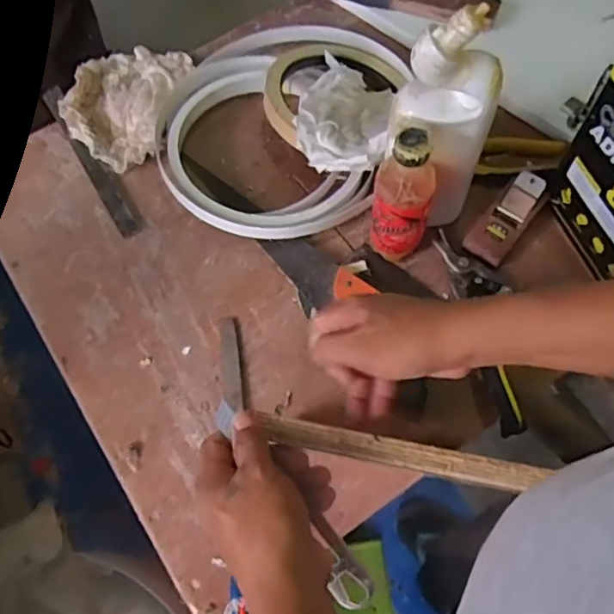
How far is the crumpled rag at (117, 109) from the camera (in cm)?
73.5
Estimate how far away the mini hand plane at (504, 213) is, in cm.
64.6
